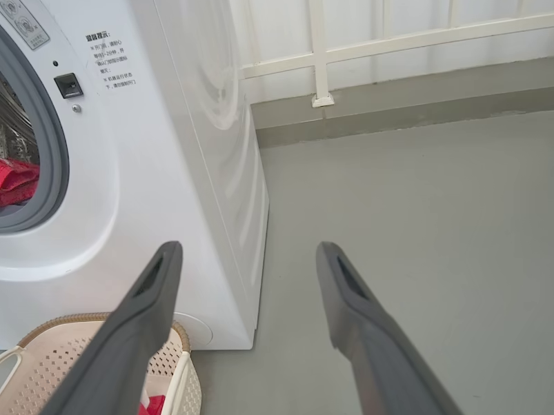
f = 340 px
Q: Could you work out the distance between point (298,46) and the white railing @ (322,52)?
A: 9.4 cm
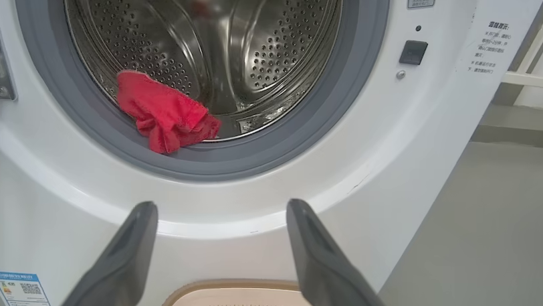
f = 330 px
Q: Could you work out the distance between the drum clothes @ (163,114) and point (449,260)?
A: 76.9 cm
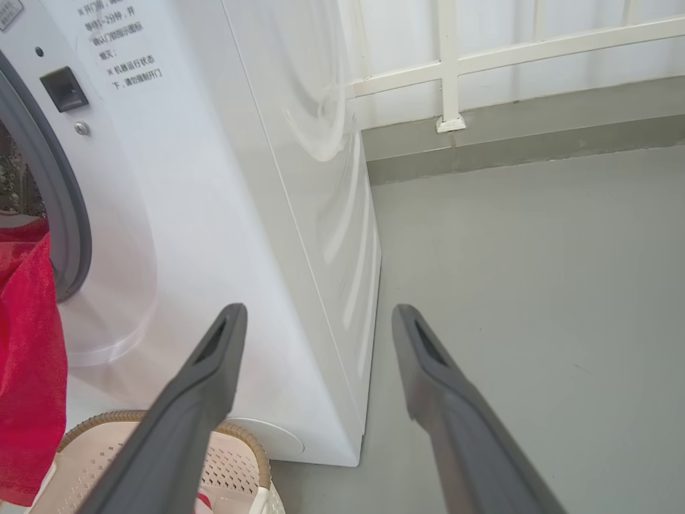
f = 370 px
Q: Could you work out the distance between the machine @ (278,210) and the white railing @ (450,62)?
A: 93.3 cm
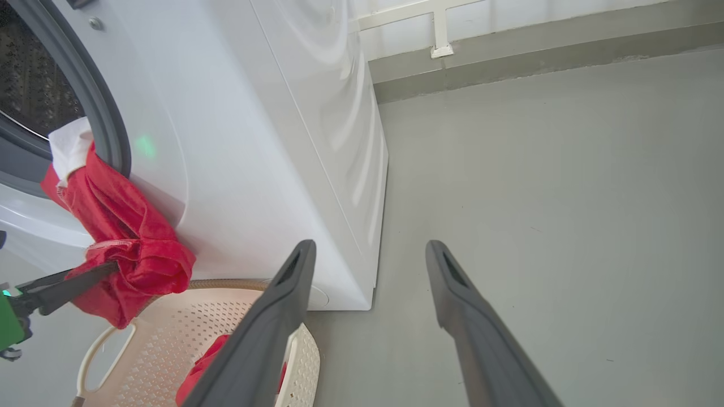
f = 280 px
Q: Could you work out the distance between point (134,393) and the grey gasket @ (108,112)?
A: 40.3 cm
